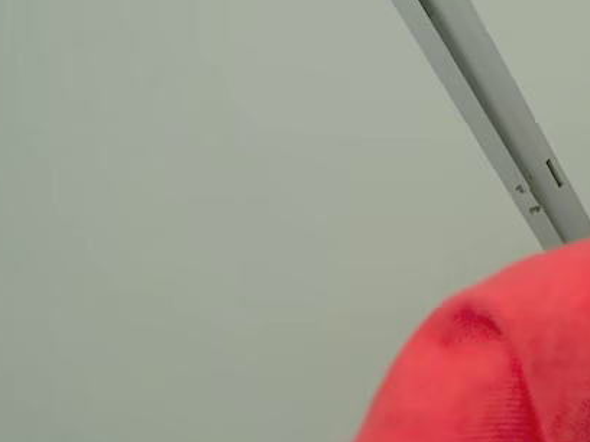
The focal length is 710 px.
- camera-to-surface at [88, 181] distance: 0.519m.
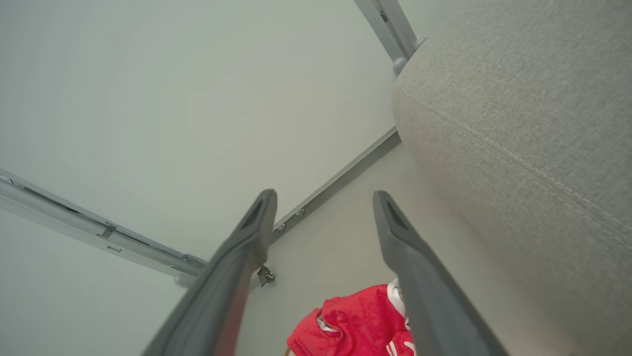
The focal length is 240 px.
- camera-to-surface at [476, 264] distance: 0.460m.
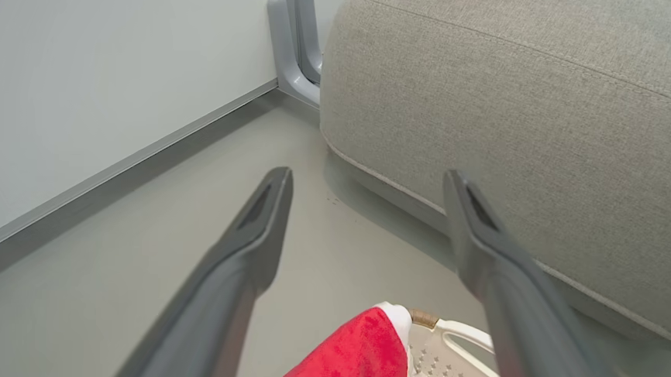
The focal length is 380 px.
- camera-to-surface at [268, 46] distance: 0.677m.
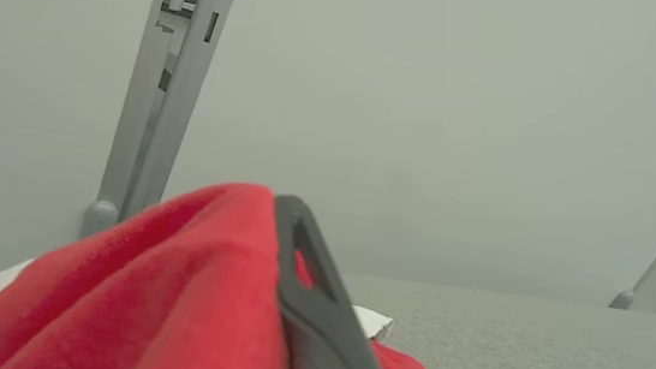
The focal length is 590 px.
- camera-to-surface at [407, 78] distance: 0.702m.
